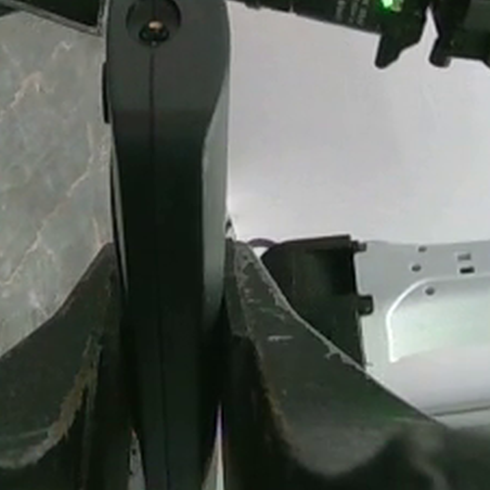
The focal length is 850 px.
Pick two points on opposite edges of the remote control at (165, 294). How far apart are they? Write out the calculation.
True size ≈ 1.3 cm
Edges: (122, 294), (222, 294)
Apparent size = 222 - 122 = 100 px
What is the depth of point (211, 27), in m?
0.093
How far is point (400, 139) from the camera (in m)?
0.817
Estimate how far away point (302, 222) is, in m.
0.857
